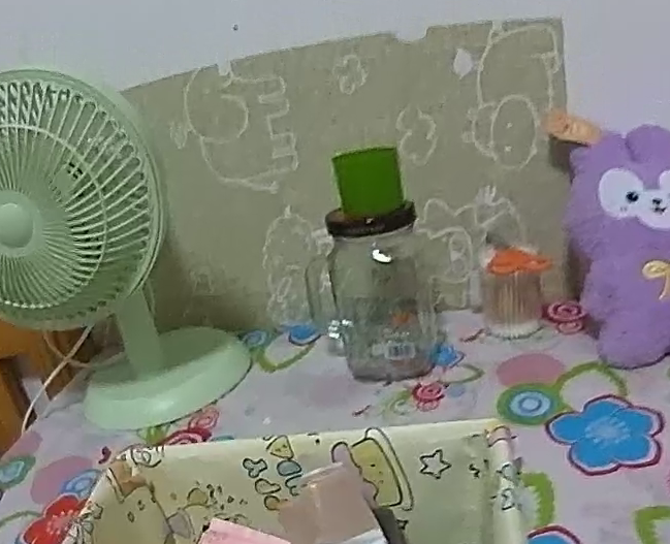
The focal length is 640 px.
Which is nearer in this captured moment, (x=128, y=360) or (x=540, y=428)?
(x=540, y=428)

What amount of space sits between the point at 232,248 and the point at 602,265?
14.51 inches

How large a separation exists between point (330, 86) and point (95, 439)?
0.388m

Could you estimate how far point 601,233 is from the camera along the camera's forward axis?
1.615 ft

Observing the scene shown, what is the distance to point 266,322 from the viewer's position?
0.686 meters

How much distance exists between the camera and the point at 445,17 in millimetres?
552

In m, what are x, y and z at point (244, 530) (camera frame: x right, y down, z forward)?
(-0.039, 0.105, 0.247)

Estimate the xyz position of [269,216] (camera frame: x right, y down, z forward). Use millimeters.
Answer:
(-66, -57, 646)

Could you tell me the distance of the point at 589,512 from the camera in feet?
1.076

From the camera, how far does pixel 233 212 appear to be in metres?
0.651

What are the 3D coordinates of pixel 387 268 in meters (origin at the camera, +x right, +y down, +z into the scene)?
(0.040, -0.003, 0.492)

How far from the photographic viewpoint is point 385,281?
495 mm

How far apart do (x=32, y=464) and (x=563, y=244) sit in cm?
54.2

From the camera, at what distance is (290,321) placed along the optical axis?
0.681m

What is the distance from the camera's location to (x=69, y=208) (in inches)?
16.83

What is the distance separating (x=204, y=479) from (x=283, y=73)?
41.9 centimetres

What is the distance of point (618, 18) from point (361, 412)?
16.80 inches

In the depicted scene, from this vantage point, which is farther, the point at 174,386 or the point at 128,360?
the point at 128,360

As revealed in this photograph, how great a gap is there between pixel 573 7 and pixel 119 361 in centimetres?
55.7

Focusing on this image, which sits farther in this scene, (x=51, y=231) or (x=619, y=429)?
(x=51, y=231)

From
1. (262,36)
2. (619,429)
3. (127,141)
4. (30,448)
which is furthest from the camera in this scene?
(262,36)

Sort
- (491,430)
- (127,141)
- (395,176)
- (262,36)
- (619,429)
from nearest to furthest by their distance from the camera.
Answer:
(491,430) → (619,429) → (127,141) → (395,176) → (262,36)

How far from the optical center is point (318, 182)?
62.6cm
